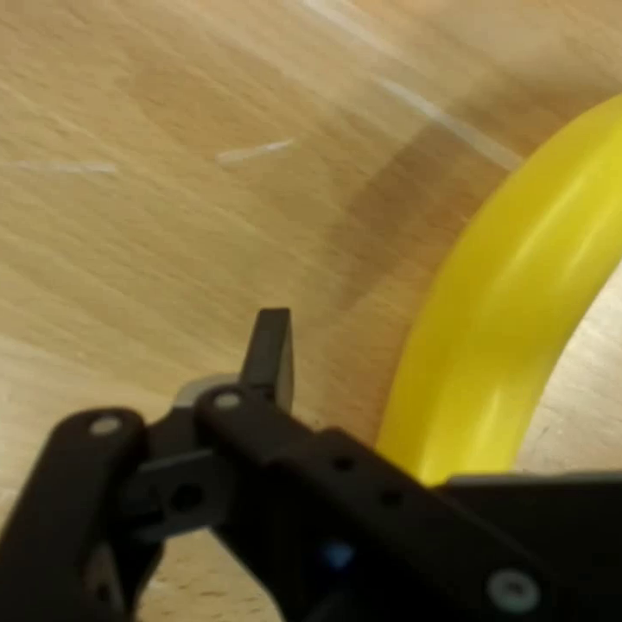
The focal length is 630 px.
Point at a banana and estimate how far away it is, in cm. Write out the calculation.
Location: (509, 303)
Opposite edges: (476, 215), (593, 301)
Size in the image = sqrt((593 - 476)^2 + (301 - 215)^2) = 145 px
Actual size ≈ 3.0 cm
Depth = focal length * actual size / size in the image = 630 * 3.0 / 145 = 13.0 cm
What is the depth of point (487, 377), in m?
0.13
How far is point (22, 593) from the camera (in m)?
0.07
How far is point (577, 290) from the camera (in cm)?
13.0
